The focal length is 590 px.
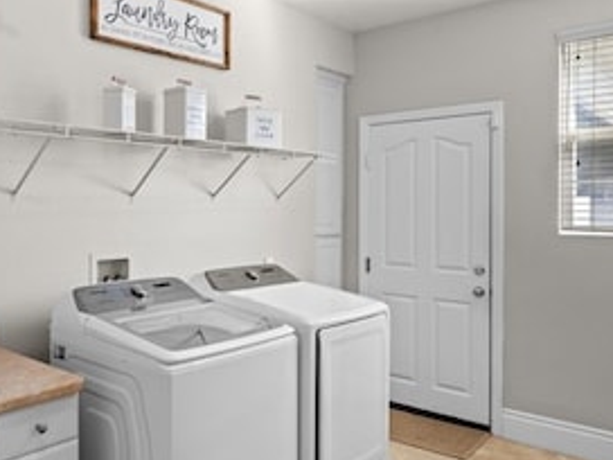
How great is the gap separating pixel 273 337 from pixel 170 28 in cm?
155

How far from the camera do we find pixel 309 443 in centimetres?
227

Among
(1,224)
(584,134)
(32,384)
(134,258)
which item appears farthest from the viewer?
(584,134)

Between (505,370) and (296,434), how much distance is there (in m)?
1.94

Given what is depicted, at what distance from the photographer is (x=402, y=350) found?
13.5 feet

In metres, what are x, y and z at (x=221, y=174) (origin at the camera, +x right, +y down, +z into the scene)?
(-0.47, -0.29, 3.08)

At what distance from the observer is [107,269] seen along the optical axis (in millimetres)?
2437

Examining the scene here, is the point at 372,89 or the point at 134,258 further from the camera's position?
the point at 372,89

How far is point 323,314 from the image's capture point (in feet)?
8.00

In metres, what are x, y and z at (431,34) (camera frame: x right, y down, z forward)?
(0.73, -1.24, 3.96)

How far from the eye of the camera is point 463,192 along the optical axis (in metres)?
3.87

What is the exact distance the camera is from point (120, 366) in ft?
5.88

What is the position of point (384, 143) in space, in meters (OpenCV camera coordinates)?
(0.46, -0.59, 4.15)

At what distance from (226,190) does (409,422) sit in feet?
6.27

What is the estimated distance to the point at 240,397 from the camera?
1932mm

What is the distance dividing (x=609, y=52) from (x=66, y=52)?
282 centimetres

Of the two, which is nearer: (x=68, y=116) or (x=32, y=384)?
(x=32, y=384)

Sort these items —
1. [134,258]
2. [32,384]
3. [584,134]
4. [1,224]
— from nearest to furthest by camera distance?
[32,384]
[1,224]
[134,258]
[584,134]

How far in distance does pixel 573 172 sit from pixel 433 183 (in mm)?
726

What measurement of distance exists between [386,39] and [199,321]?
8.70 ft

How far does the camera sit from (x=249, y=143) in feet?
9.52

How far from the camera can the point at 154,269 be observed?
2.66 m

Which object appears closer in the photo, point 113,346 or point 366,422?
point 113,346
